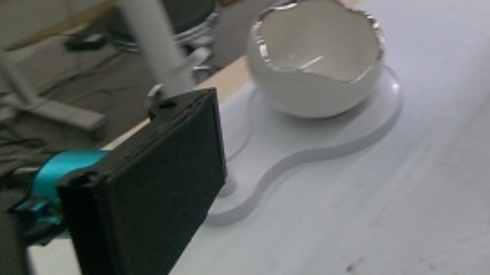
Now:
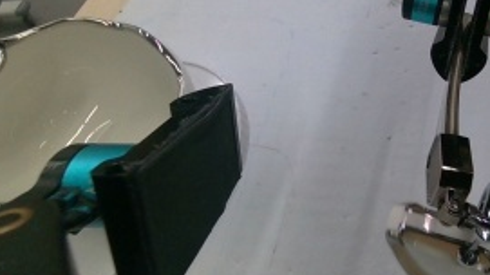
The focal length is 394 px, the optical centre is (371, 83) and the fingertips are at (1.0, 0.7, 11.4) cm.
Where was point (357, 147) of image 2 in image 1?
[480, 135]
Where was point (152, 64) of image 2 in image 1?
[363, 36]
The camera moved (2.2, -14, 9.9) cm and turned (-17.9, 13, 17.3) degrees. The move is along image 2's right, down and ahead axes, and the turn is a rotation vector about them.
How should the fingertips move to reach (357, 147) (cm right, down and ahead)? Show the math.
Same point in image 1: (480, 135)
Lens distortion: small
Without the rotation = (480, 135) rotated by (17.9, -13, -17.3) degrees = (381, -9)
Parallax in y = -9 - 147 = -156 px
Pixels from centre = -9 - 83 = -92 px
Depth = (focal length * move down - pixels from centre * move ahead) / parallax = (394 * (-14) - (-92) * 9.9) / (-156) = (-5516 - (-910.8)) / (-156) = -4605.2 / (-156) = 29.5 cm
Right of the camera = (x - centre x) * depth / focal length = (357 - 371) * 29.5 / 394 = -1.0 cm
Down from the camera = (y - centre y) * depth / focal length = (147 - 83) * 29.5 / 394 = 4.8 cm
Offset = (right, down, depth) - fingertips = (-1.0, 4.8, 29.5) - (1.0, 0.7, 11.4) = (-2.0, 4.1, 18.1) cm
Would the fingertips close on that exact spot? no
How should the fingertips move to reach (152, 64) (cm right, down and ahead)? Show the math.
Same point in image 1: (363, 36)
Lens distortion: small
Without the rotation = (363, 36) rotated by (17.9, -13, -17.3) degrees = (231, -81)
Parallax in y = -81 - 64 = -145 px
Pixels from centre = -81 - 83 = -164 px
Depth = (focal length * move down - pixels from centre * move ahead) / parallax = (394 * (-14) - (-164) * 9.9) / (-145) = (-5516 - (-1623.6)) / (-145) = -3892.4 / (-145) = 26.8 cm
Right of the camera = (x - centre x) * depth / focal length = (152 - 371) * 26.8 / 394 = -14.9 cm
Down from the camera = (y - centre y) * depth / focal length = (64 - 83) * 26.8 / 394 = -1.3 cm
Offset = (right, down, depth) - fingertips = (-14.9, -1.3, 26.8) - (1.0, 0.7, 11.4) = (-15.9, -2.0, 15.4) cm
Would the fingertips close on that exact spot? no
